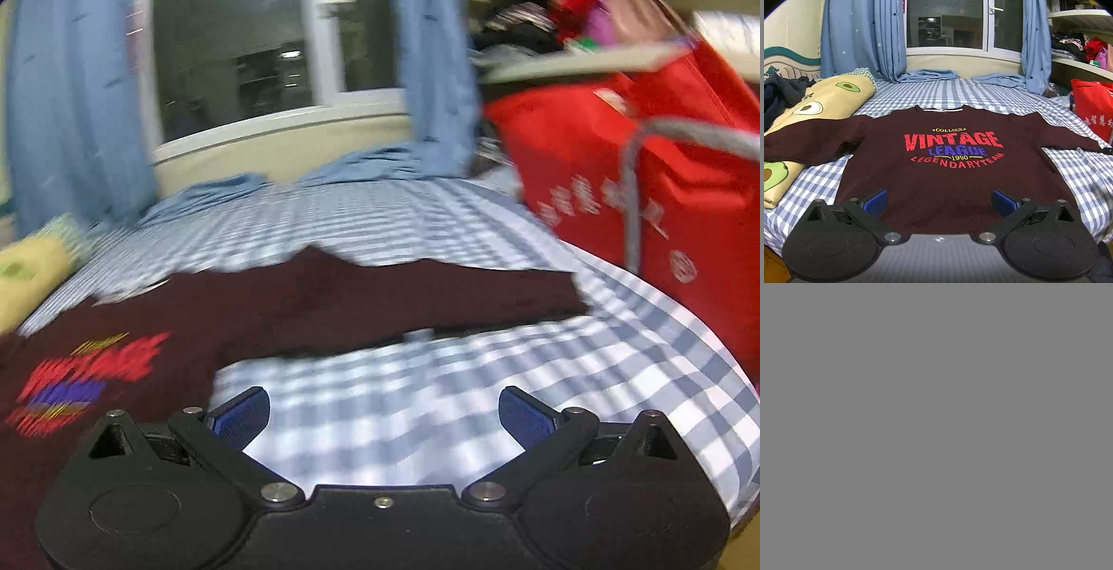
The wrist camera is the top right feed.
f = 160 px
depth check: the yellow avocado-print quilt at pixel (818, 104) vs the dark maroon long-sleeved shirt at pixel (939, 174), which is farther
The more distant is the yellow avocado-print quilt.

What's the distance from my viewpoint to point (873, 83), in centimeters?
About 95.4 centimeters from the camera.

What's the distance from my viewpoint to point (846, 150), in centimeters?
42.3 centimeters.

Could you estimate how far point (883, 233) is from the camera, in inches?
Around 2.4 inches.

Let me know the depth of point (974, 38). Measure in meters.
The depth is 1.348 meters.

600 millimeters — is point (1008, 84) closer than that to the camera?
no

